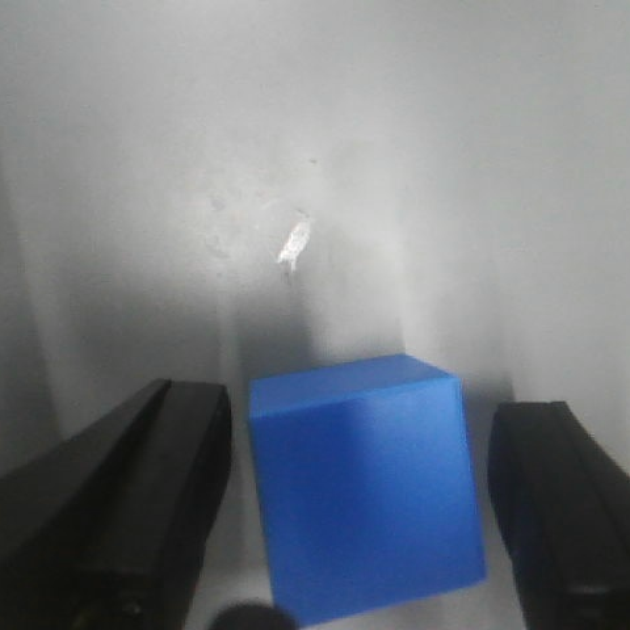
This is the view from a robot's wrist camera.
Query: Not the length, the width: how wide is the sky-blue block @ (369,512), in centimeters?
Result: 3.5 cm
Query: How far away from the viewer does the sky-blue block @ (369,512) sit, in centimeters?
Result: 10.5 cm
